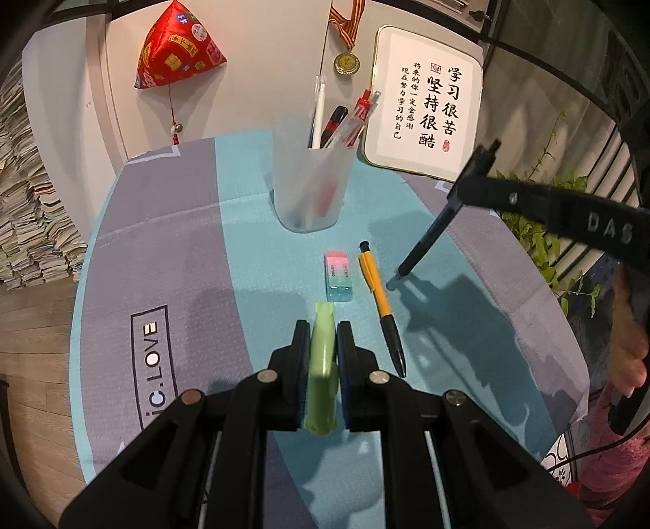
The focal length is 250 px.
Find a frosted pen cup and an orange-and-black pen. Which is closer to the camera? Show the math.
Frosted pen cup: pixel (310, 179), depth: about 19.7 cm
Orange-and-black pen: pixel (369, 267), depth: about 22.5 cm
Depths: 19.7 < 22.5
Closer to the camera: frosted pen cup
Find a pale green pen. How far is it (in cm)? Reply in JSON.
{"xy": [321, 423], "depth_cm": 9.2}
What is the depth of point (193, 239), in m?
0.222
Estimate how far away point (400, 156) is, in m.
0.339
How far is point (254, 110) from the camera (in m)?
0.509
